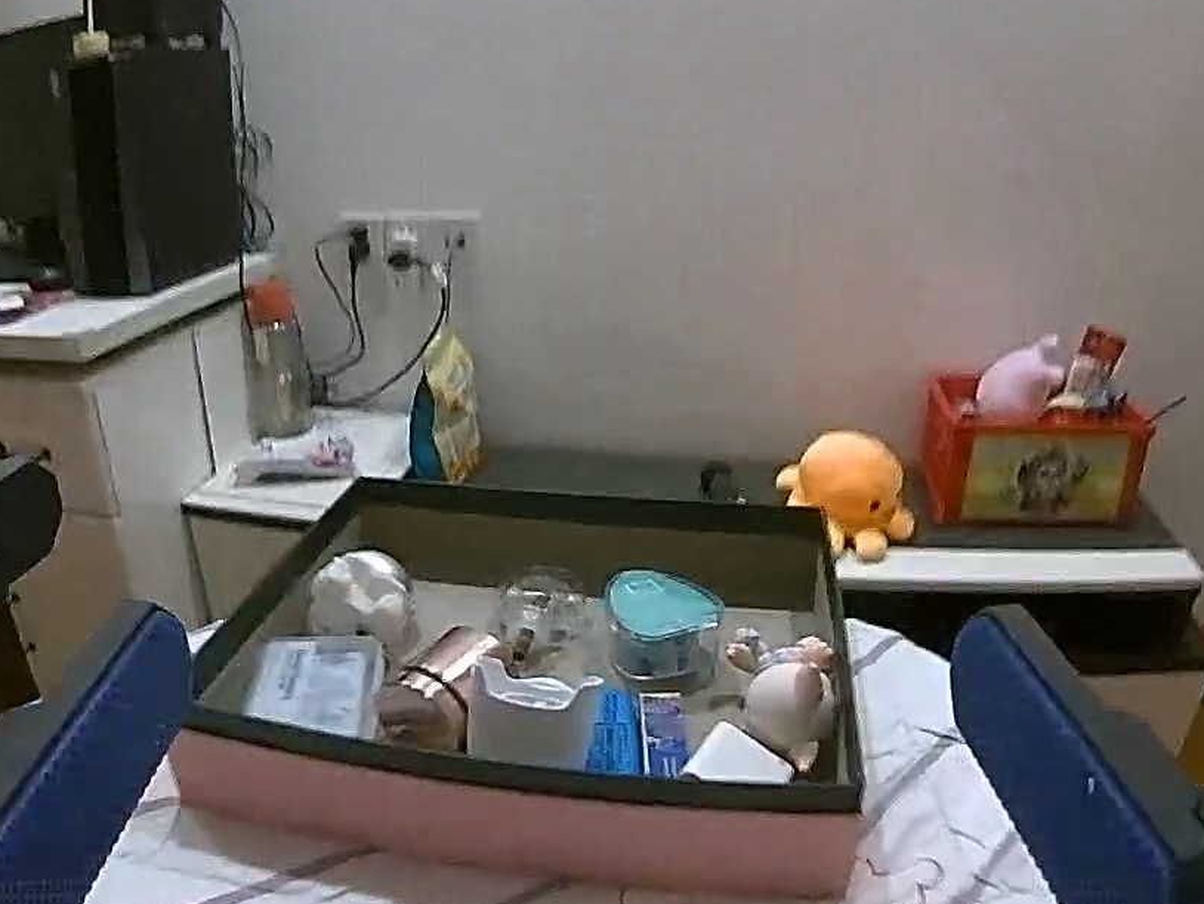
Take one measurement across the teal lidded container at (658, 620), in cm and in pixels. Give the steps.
Real size ~ 5.3 cm
Edges: (608, 628), (718, 633)
Size in the image = sqrt((718 - 608)**2 + (633 - 628)**2) = 110 px
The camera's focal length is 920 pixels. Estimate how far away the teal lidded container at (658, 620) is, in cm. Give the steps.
Distance = focal length * real size / size in the image = 920 * 5.3 / 110 = 44.3 cm
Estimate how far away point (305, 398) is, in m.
1.513
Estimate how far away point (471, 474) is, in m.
1.454
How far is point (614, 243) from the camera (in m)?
1.434
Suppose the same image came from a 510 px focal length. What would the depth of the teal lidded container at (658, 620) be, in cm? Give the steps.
Distance = focal length * real size / size in the image = 510 * 5.3 / 110 = 24.6 cm
